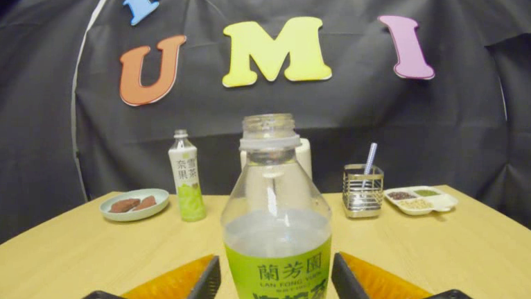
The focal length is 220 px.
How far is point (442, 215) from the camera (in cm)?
35.3
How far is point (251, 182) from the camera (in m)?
0.12
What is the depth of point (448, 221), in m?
0.32
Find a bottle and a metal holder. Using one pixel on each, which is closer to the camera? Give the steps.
Bottle: at (277, 213), depth ~ 11.0 cm
Metal holder: at (364, 185), depth ~ 39.6 cm
Depths: 11.0 < 39.6
Closer to the camera: bottle
